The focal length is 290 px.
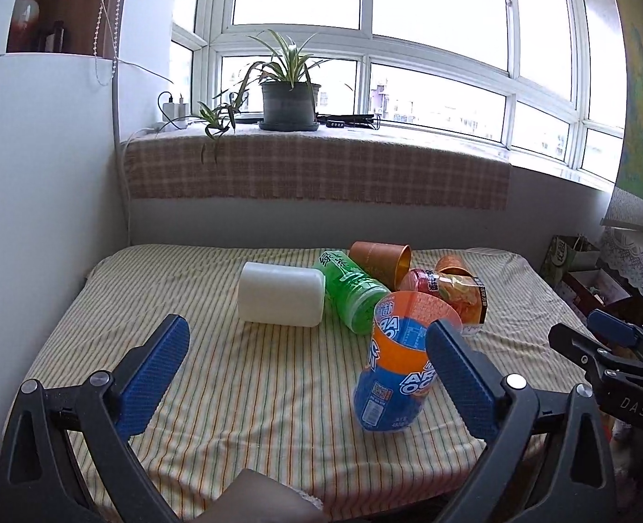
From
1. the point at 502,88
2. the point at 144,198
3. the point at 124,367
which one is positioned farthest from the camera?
the point at 502,88

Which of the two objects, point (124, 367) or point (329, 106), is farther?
point (329, 106)

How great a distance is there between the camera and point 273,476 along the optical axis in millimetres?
183

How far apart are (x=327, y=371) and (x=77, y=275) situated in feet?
1.54

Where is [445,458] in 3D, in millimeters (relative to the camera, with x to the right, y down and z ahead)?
(114, 180, 198)

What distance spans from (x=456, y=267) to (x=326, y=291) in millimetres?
180

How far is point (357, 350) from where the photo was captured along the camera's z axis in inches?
12.62

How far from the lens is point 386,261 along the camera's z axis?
398 mm

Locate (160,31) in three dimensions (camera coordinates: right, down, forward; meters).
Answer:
(-0.429, -0.613, 0.496)

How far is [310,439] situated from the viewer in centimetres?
21.8

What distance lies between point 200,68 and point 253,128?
2.313ft

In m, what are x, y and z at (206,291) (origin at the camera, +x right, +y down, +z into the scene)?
(-0.164, 0.046, 0.389)

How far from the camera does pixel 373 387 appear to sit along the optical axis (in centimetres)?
20.0

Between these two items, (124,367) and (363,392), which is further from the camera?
(363,392)

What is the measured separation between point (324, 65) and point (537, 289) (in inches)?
47.09

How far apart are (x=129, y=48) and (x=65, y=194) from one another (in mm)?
368

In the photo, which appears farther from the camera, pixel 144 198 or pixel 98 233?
pixel 144 198

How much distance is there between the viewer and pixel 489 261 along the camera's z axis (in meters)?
0.51

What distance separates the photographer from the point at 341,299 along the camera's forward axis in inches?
13.24

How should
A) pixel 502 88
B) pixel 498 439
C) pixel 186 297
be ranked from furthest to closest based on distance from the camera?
pixel 502 88 → pixel 186 297 → pixel 498 439

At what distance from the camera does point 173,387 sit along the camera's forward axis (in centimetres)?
24.5

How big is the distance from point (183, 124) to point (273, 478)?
796 mm

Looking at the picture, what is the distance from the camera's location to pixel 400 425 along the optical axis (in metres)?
0.21
